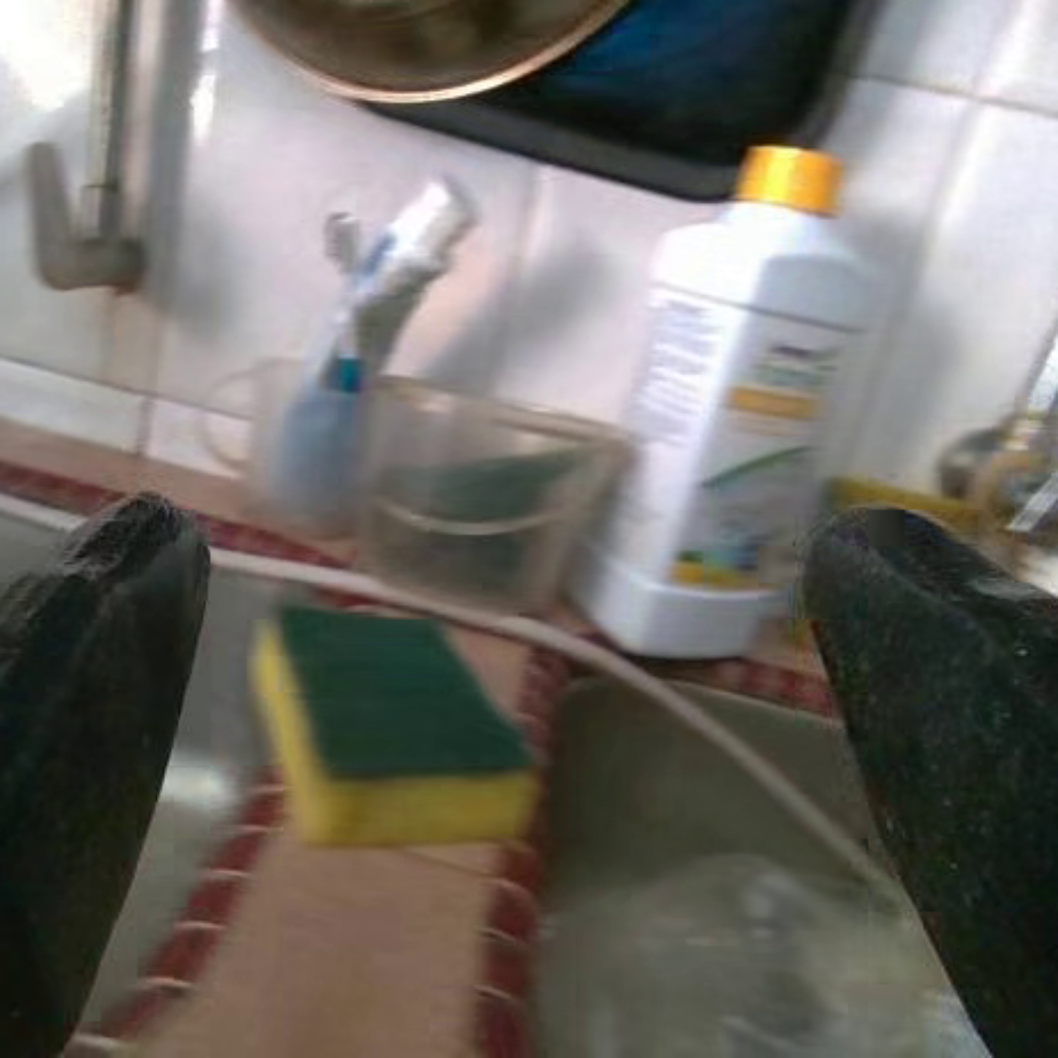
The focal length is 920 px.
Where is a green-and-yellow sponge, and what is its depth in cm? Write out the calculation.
Pixel: (396, 750)
Edge pixels: (268, 725), (513, 725)
Size in pixels = 513 − 268 = 245 px
Physical size ≈ 7.9 cm
Depth = focal length × physical size / size in pixels = 920 × 7.9 / 245 = 29.7 cm
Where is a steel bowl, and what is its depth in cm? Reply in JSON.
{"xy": [387, 30], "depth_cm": 40.0}
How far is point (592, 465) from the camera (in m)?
0.400
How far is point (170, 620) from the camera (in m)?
0.088
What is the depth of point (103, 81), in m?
0.459
